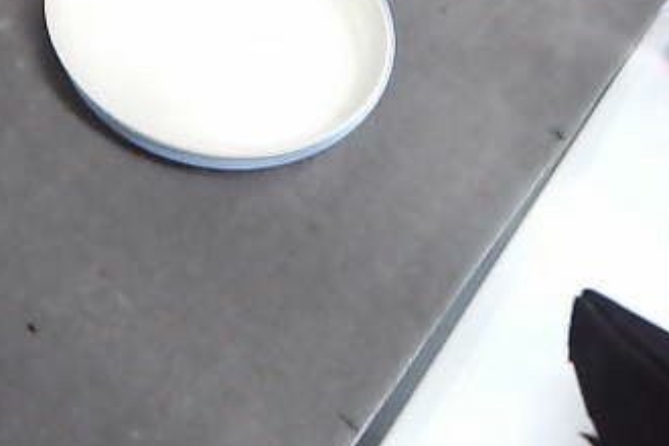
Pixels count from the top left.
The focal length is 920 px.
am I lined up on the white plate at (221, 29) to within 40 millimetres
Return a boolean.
false
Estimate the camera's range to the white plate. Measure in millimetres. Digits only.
558
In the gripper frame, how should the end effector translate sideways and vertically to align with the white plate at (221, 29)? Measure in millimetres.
9 to the left and 84 down
